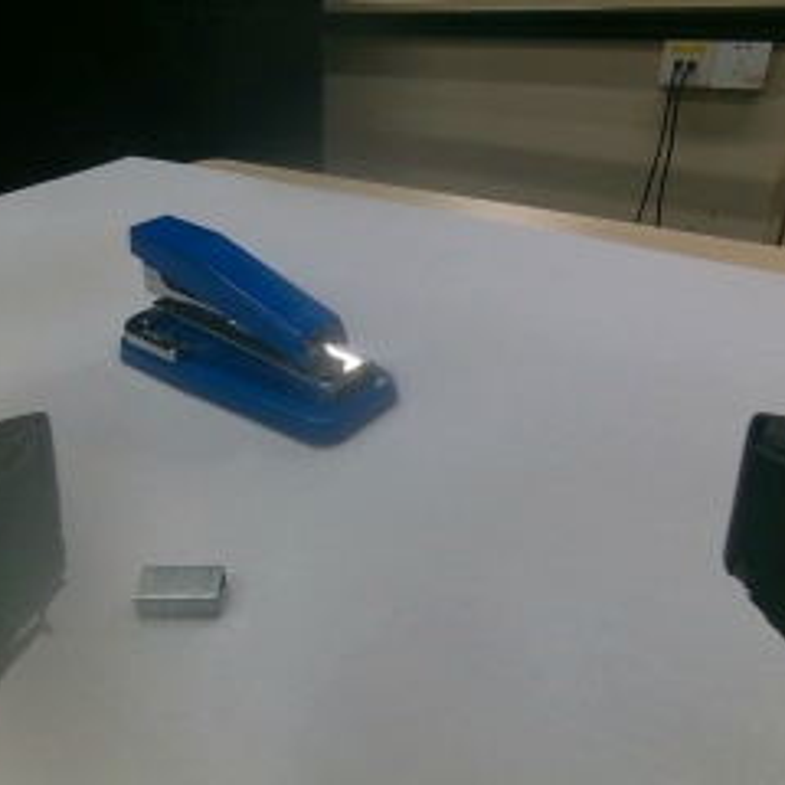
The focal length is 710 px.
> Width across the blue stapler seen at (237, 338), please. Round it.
Around 6cm.
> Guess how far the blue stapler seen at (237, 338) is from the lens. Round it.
Around 30cm.
